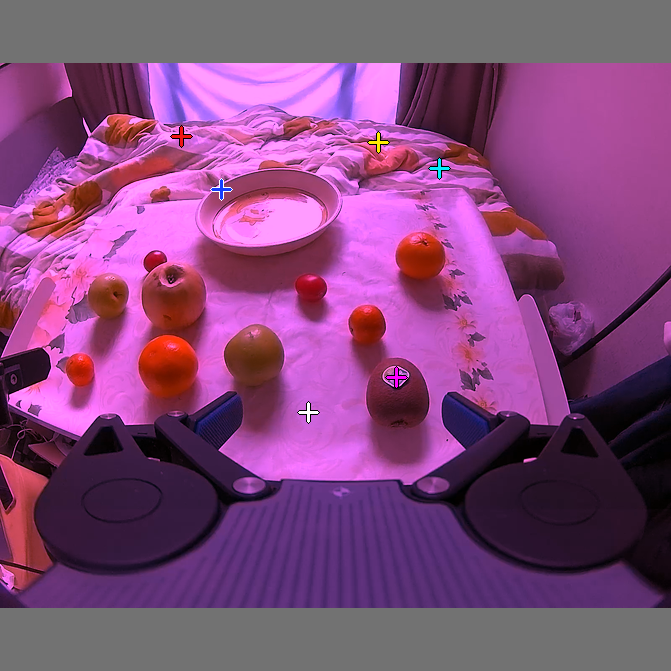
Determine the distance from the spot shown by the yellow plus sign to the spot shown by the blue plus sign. Roughly 80.5 cm.
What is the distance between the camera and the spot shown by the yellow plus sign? Close to 99.2 cm.
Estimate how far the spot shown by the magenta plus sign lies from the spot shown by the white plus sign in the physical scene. 7.9 cm
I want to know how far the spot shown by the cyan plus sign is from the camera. The camera is 88.4 cm from the spot shown by the cyan plus sign.
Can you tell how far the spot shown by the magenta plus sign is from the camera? It's about 23.4 cm away.
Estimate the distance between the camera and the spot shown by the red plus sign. 79.6 cm or so.
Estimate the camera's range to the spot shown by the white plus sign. Approximately 25.3 cm.
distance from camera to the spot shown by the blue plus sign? Depth: 40.5 cm.
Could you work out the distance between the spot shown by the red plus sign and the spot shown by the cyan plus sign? My estimate is 84.8 cm.
